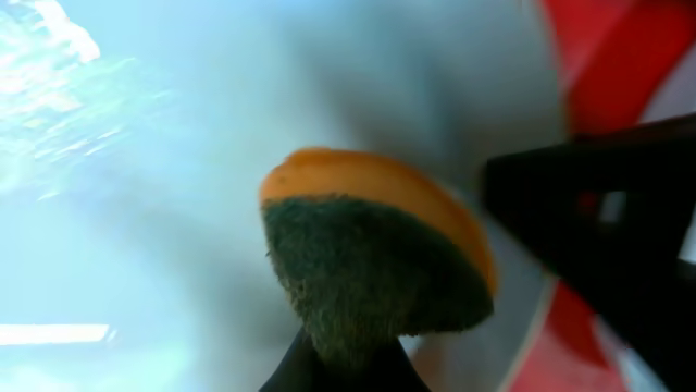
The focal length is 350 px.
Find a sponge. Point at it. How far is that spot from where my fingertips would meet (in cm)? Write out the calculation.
Where the fingertips would meet: pixel (343, 322), depth ≈ 9.5 cm
Sponge: pixel (381, 254), depth ≈ 7.0 cm
Ahead = object depth − fingertip depth = 7.0 − 9.5 = -2.5 cm
Right of the fingertips ≈ 0.8 cm
Down from the fingertips ≈ -2.2 cm
Distance = √(ahead² + right² + down²) = √((-2.5)² + 0.8² + (-2.2)²) = 3.4 cm
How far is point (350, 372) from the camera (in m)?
0.067
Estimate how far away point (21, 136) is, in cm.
7.2
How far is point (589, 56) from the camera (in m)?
0.101
